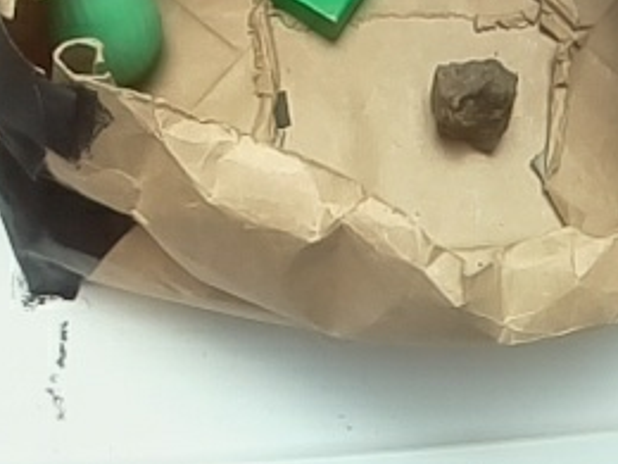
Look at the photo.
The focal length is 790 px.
Question: How far into the scene is the surface at (77,312), counting from the camera? Give it in cm.
Answer: 28.6

Question: Under 72 cm from the camera, the surface at (322,72)? Reply YES or NO.
Answer: YES.

Question: camera to the surface at (217,179) longer than camera to the surface at (62,353)? Reply YES or NO.
Answer: NO.

Question: Camera-to-surface at (224,96) range? Give it in cm.
Answer: 30.5

Question: Tell me how far into the scene the surface at (528,458) sits, measured from the camera. Give it in cm.
Answer: 27.1

Question: Depth reading at the surface at (288,391)? Give it in cm.
Answer: 27.8

